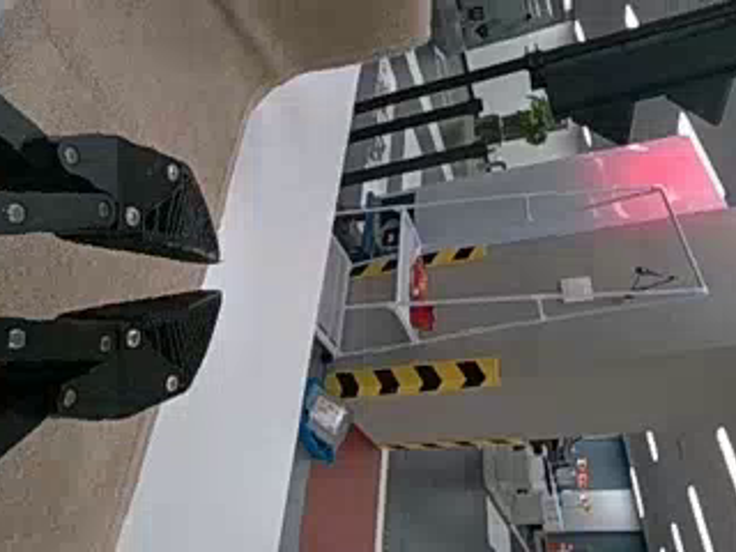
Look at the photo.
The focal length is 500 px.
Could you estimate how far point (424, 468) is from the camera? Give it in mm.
3947 mm.
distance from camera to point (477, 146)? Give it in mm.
2183 mm.
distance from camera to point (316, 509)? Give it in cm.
218.6 cm.
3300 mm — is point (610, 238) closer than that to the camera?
Yes.
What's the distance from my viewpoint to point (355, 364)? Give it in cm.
229.2 cm.
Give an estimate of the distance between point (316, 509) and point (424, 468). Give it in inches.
76.9 in.
